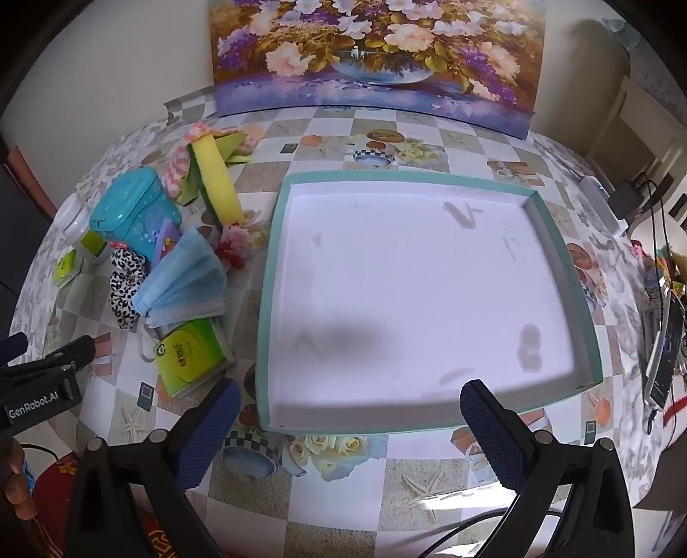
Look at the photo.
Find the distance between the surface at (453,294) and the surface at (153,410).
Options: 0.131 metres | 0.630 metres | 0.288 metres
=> 0.288 metres
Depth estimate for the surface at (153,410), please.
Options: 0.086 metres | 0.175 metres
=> 0.175 metres
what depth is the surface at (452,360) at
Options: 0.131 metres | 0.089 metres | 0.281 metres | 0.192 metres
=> 0.192 metres
